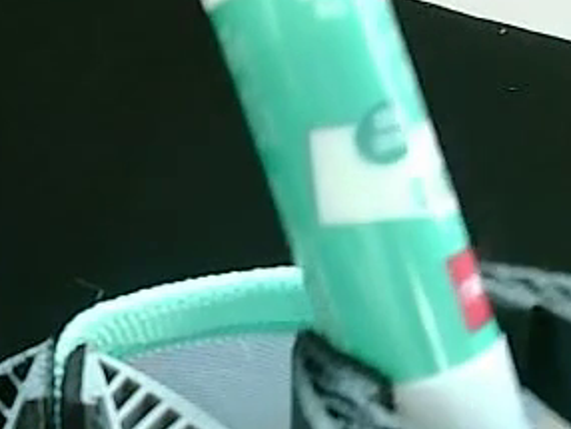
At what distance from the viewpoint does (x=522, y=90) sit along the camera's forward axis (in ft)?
1.624

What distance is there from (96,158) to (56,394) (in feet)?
0.962

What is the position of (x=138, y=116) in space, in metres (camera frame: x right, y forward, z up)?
(-0.069, 0.425, 0.047)

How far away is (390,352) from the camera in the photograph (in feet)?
0.425

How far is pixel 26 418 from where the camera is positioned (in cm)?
11.9

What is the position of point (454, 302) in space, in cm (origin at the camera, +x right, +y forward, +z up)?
(2.3, 13.0, -1.2)

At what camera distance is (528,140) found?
0.479m

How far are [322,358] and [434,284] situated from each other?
1.9cm

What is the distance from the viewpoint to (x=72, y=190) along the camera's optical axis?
0.404 metres

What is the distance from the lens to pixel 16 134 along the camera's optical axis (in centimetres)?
40.6

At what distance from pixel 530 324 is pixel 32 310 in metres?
0.282

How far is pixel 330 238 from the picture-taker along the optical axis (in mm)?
127

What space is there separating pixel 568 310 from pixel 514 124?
0.366 m

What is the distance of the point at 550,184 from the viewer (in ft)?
1.532

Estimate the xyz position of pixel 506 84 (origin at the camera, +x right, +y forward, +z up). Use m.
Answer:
(0.113, 0.496, 0.067)

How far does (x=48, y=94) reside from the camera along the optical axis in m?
0.419

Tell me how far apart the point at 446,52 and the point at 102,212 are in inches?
8.26
